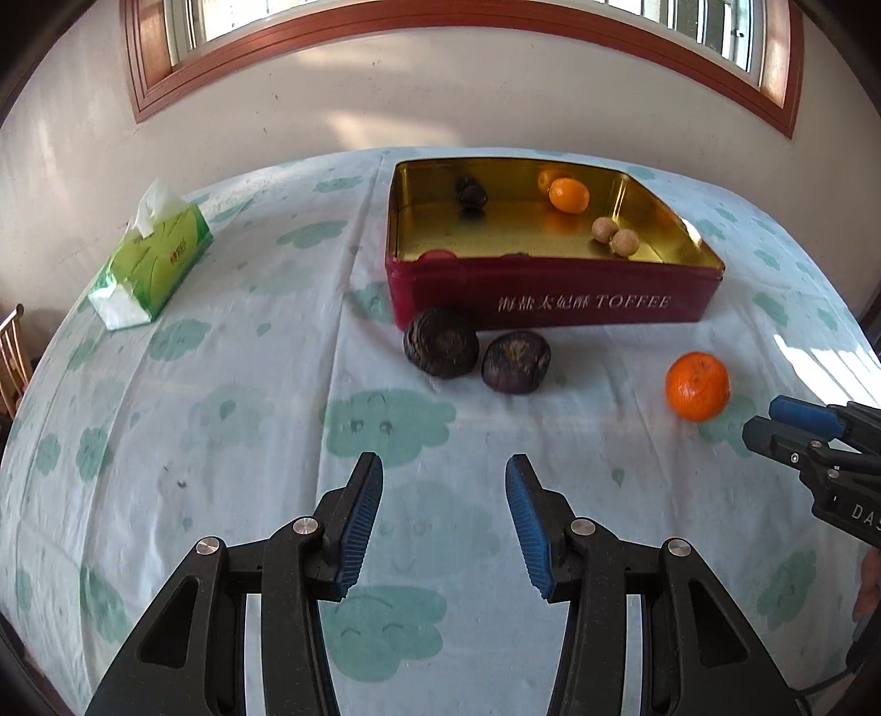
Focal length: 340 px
Scanning the image from right to left, is the dark fruit at (x=441, y=344) passed before the orange fruit at (x=699, y=386)?
No.
If the photo were rotated a quarter turn counterclockwise, would the orange fruit at (x=699, y=386) end up nearer the top or bottom?
Top.
